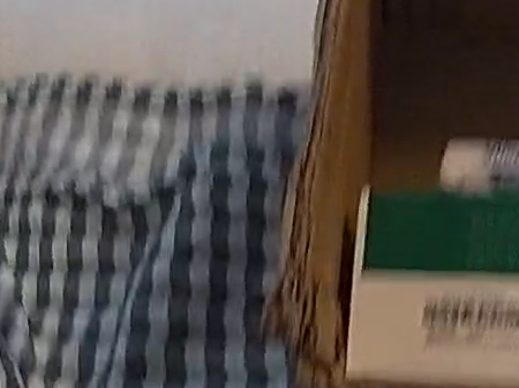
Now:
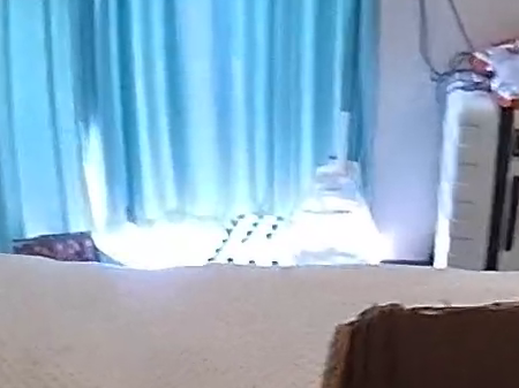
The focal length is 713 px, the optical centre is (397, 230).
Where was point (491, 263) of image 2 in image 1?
out of view
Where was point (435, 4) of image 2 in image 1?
out of view
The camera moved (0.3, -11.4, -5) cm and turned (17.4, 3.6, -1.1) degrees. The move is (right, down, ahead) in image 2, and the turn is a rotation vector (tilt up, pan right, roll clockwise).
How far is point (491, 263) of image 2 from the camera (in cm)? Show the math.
Same point in image 1: out of view, so can't triangulate
Depth ≈ 189.4 cm
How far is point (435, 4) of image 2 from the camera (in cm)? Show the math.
Same point in image 1: out of view, so can't triangulate
Depth ≈ 202.6 cm
